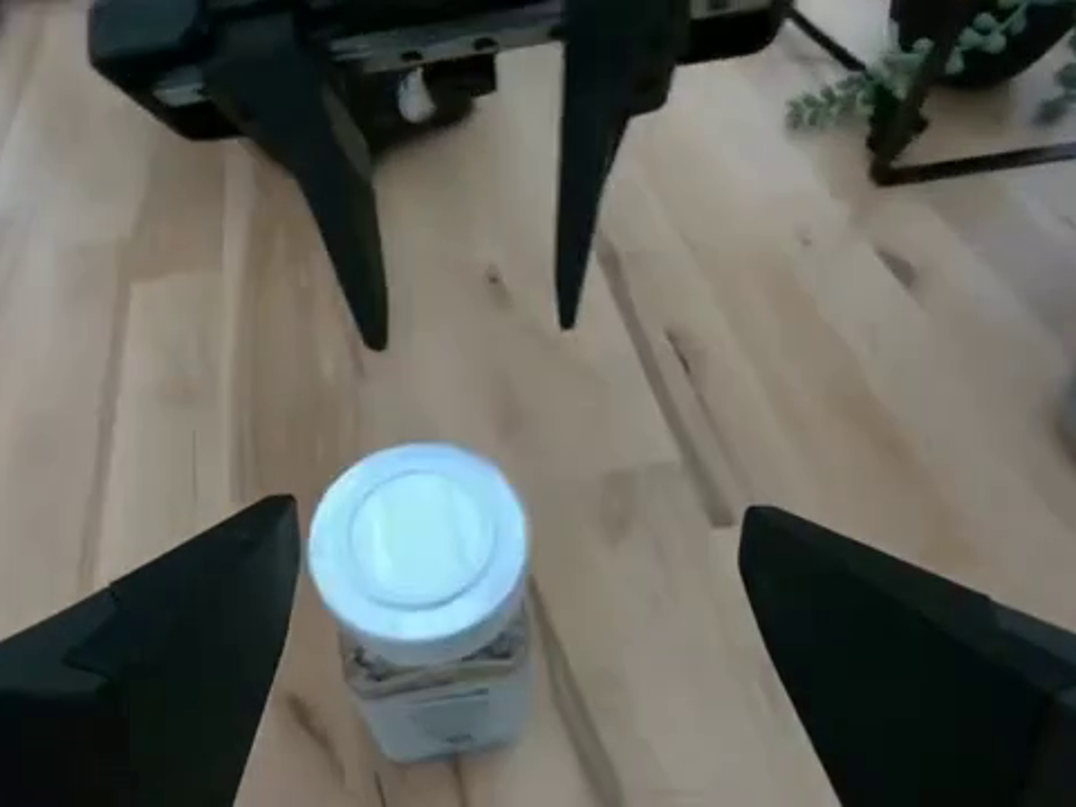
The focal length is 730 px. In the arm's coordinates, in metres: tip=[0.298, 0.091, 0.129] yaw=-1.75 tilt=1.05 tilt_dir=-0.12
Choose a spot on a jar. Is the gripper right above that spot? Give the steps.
Jar: pixel (418, 588)
Spot straight below the gripper: (540, 765)
Gap right in the picture ≈ -0.022 m
Gap up in the picture ≈ 0.007 m
Picture right, in the arm's axes = (cos(yaw), sin(yaw)) = (cos(-1.75), sin(-1.75)) = (-0.178, -0.984)
Picture up, in the arm's axes = (-sin(yaw), cos(yaw)) = (0.984, -0.178)
Move = gap right · picture right + gap up · picture up = -0.022 · (-0.178, -0.984) + 0.007 · (0.984, -0.178) = (0.011, 0.020) m
Target = tip + move = (0.298, 0.091) + (0.011, 0.020) = (0.309, 0.111) m
Length of the move = √(0.011² + 0.020²) = 0.023 m
Lined up (within 0.02 m)? 0.023 ≥ 0.02, so no
